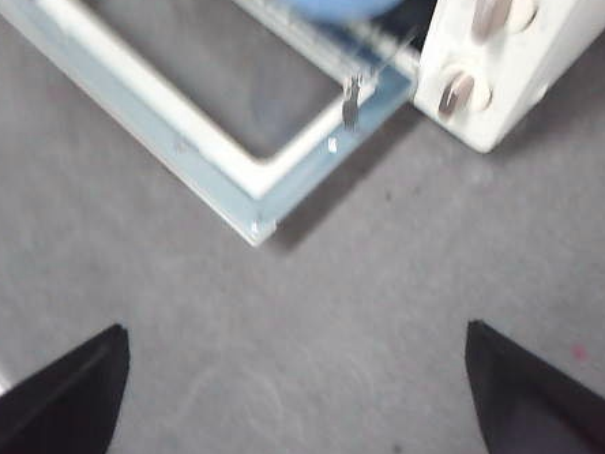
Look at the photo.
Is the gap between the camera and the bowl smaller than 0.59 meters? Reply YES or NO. YES
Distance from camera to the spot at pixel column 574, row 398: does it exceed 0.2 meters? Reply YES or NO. NO
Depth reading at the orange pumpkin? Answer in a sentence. I don't see an orange pumpkin.
